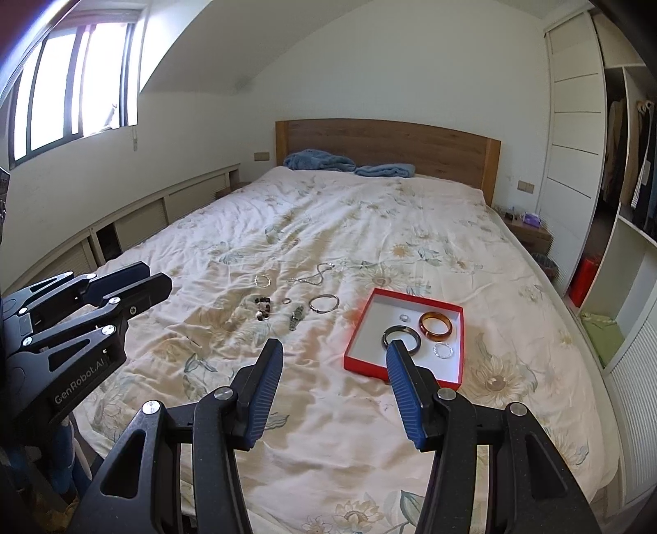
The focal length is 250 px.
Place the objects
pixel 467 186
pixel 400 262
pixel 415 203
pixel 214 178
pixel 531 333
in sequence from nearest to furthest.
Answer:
1. pixel 531 333
2. pixel 400 262
3. pixel 415 203
4. pixel 467 186
5. pixel 214 178

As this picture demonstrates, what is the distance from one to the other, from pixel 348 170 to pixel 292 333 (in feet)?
4.927

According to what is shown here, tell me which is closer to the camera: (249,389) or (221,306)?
(249,389)

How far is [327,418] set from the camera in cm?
34.0

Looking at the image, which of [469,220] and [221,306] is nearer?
[221,306]

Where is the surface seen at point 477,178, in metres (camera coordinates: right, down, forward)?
(1.119, -0.799, 1.652)

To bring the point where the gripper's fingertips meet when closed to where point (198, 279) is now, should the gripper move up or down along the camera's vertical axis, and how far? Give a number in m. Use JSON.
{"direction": "up", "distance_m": 0.037}

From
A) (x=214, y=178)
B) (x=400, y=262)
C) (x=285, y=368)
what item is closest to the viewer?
(x=285, y=368)

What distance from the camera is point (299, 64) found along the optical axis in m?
1.569

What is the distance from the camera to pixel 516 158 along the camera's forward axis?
4.907ft

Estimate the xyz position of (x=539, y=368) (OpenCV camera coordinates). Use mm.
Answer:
(421, 182, 371)

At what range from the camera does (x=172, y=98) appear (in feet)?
3.860

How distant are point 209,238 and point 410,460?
3.130 feet

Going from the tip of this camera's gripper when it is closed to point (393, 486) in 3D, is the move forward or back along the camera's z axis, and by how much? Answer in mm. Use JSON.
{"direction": "forward", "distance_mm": 108}

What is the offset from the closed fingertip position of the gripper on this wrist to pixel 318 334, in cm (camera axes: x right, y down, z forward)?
(-3.3, 7.3, 36.8)

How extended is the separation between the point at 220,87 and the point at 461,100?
2013 millimetres

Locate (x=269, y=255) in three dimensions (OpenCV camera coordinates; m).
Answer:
(-0.201, -0.076, 0.756)

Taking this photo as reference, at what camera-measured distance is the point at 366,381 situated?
0.404 m

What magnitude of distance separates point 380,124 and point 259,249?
1.533 m

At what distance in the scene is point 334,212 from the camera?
109.9 cm

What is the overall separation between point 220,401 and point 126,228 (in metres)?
1.796

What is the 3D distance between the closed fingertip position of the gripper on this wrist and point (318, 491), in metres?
0.255

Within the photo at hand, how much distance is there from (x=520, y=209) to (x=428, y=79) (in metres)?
1.317

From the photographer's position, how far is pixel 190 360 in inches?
15.83

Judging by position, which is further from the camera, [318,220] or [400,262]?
[318,220]

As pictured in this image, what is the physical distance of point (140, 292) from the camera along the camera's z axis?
11.9 cm

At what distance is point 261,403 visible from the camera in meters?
0.077
